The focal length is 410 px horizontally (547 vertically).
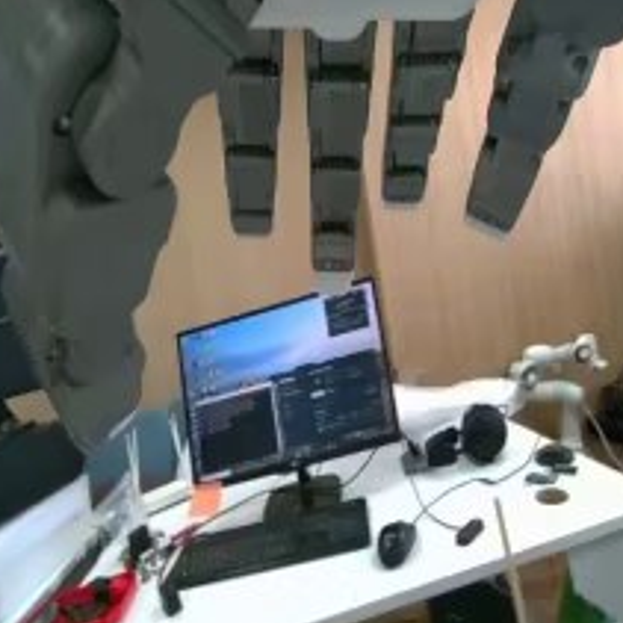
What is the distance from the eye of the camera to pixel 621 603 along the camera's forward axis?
2.278 ft

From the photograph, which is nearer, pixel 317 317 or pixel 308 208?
pixel 317 317

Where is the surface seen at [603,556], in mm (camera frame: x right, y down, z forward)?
(515, 325, 701)

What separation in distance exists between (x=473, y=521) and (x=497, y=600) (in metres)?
0.34

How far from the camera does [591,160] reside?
2.81 m

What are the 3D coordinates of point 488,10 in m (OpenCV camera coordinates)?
(1.227, -1.573, 2.777)

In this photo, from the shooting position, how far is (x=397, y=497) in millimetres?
936

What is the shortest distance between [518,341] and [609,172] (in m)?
1.15

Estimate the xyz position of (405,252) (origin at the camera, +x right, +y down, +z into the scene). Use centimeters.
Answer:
(60.4, -28.5, 258.5)

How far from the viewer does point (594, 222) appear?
279.3 cm

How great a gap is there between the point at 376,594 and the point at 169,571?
46.4 cm

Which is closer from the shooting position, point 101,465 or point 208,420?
point 208,420

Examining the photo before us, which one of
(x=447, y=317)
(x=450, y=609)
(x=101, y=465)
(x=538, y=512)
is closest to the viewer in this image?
(x=538, y=512)

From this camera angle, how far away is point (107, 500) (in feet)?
3.32

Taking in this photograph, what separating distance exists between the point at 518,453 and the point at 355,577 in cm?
50.4

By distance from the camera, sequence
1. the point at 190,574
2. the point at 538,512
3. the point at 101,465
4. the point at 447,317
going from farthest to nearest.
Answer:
the point at 447,317
the point at 101,465
the point at 190,574
the point at 538,512

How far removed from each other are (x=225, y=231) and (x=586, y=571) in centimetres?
238.1

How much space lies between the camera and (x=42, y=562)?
1014 millimetres

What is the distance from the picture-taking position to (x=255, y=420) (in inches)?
40.79

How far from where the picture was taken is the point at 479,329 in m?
2.62

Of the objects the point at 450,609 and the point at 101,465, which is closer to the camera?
the point at 450,609

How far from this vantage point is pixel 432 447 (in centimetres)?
102.5

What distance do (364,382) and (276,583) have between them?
412 millimetres
